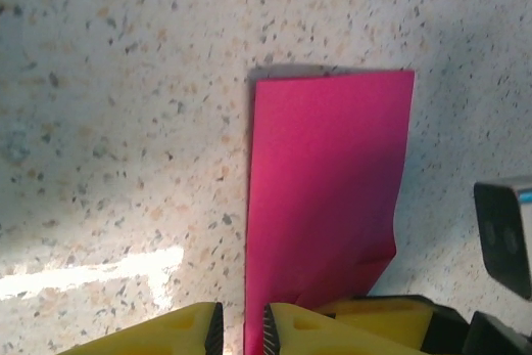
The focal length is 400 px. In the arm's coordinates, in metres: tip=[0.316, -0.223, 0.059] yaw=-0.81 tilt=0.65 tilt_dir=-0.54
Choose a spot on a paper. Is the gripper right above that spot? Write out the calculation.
Paper: at (325, 187)
Spot straight below the gripper: (157, 244)
Error right in the image ≈ 0.076 m
Error up in the image ≈ 0.004 m
Image right, in the arm's axes = (cos(yaw), sin(yaw)) = (cos(-0.81), sin(-0.81)) = (0.689, -0.724)
Image up, in the arm's axes = (-sin(yaw), cos(yaw)) = (0.724, 0.689)
Move = error right * image right + error up * image up = 0.076 * (0.689, -0.724) + 0.004 * (0.724, 0.689) = (0.055, -0.052) m
Goal = tip + move = (0.316, -0.223) + (0.055, -0.052) = (0.371, -0.275) m
Distance to move = sqrt(0.055^2 + (-0.052)^2) = 0.076 m
Lined up (within 0.02 m)? 0.076 >= 0.02, so no
